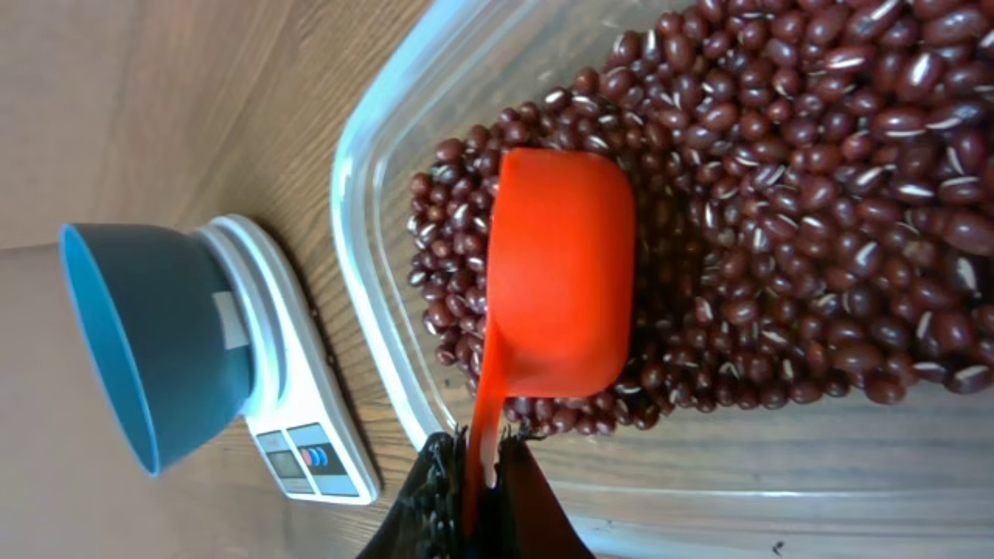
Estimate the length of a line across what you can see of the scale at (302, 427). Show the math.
Actual span: about 21.6 cm
Edge pixels: (217, 217), (332, 502)
Apparent span = sqrt((332 - 217)^2 + (502 - 217)^2) = 307 px
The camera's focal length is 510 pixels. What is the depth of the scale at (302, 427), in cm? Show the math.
Distance from the camera = focal length * actual span / apparent span = 510 * 21.6 / 307 = 35.9 cm
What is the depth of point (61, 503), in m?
0.871
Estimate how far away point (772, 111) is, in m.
0.106
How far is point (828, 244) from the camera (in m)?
0.103
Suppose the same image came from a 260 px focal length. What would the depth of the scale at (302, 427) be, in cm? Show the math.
Distance from the camera = focal length * actual span / apparent span = 260 * 21.6 / 307 = 18.3 cm
